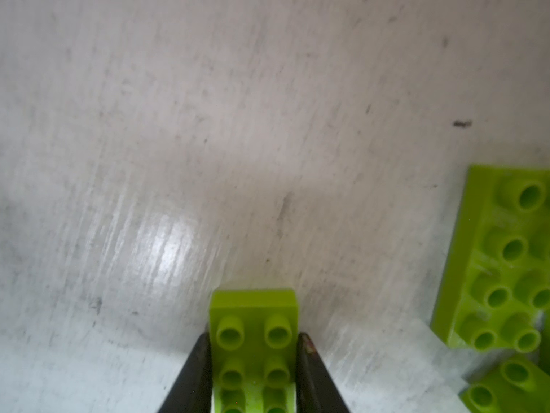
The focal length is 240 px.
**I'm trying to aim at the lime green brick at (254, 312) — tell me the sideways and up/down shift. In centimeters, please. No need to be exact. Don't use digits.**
Left zero centimetres and up two centimetres

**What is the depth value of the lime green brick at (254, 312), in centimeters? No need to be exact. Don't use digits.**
Nine centimetres

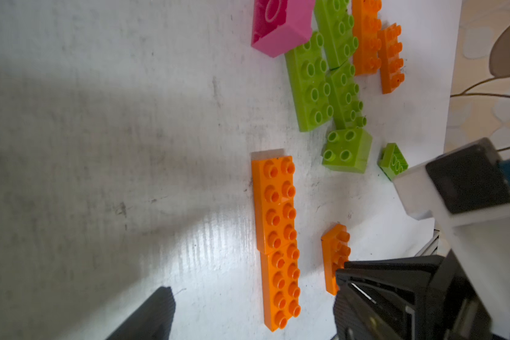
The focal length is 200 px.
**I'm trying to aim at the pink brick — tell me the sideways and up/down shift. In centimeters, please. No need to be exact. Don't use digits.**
Right one centimetre and up eleven centimetres

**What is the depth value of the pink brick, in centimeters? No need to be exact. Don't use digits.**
Eleven centimetres

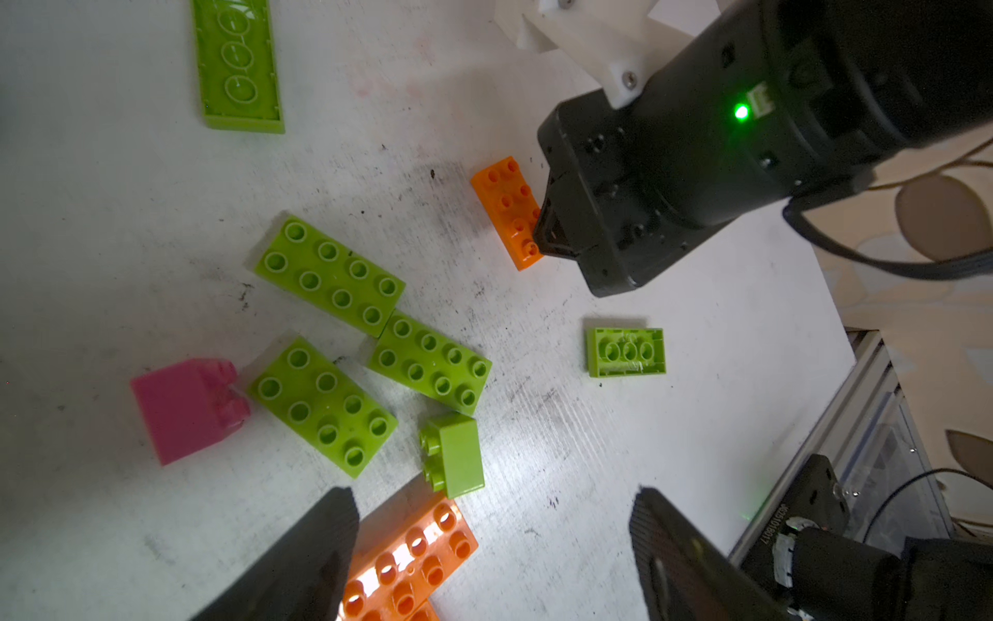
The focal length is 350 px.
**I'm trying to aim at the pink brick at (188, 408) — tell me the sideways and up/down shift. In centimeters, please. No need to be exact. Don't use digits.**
Left eleven centimetres and up zero centimetres

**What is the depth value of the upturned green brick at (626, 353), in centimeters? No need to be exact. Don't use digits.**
Twenty-five centimetres

